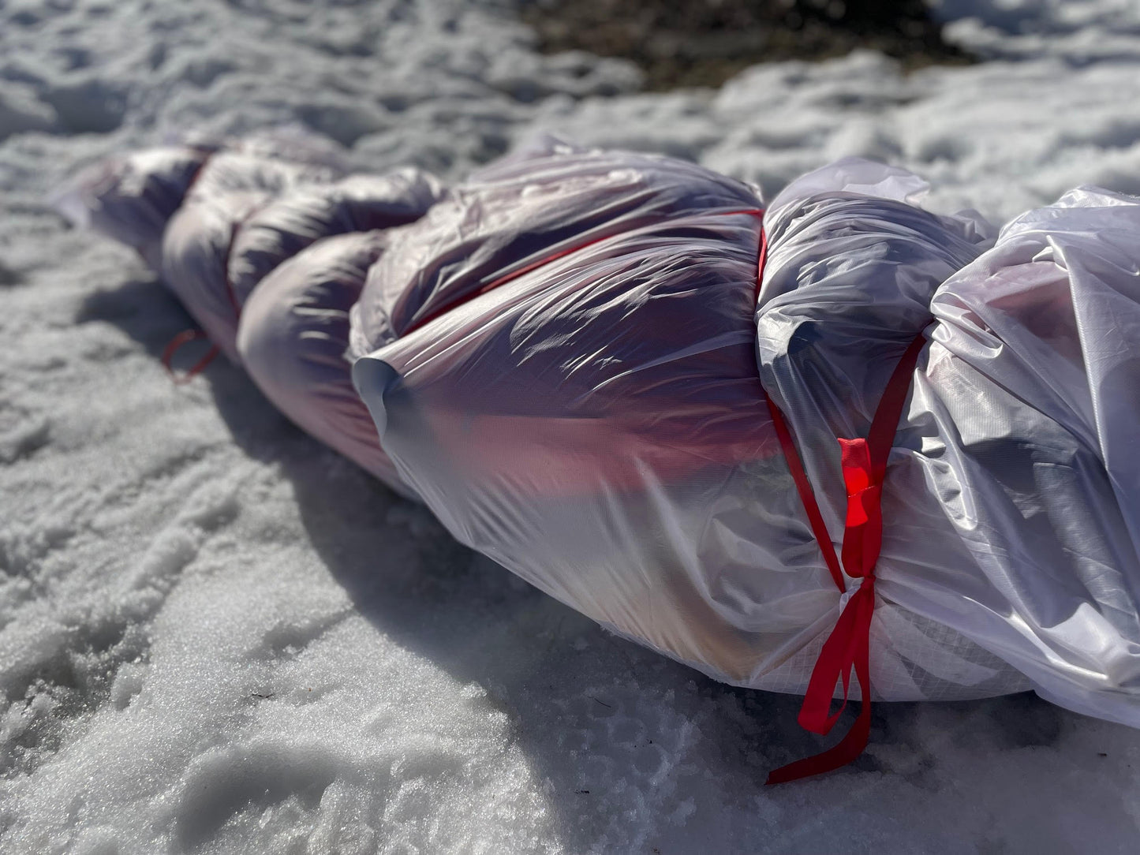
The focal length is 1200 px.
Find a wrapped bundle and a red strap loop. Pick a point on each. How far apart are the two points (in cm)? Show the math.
Wrapped bundle: pixel (266, 248), depth: about 110.5 cm
Red strap loop: pixel (853, 560), depth: about 74.8 cm
Offset in the image plane: about 51.9 cm
Depth offset = 110.5 - 74.8 = 35.7 cm
Distance = sqrt(offset in the image plane^2 + depth offset^2) = sqrt(51.9^2 + 35.7^2) = 63.0 cm
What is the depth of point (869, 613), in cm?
76.0
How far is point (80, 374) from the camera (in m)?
1.20
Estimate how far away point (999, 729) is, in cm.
82.4
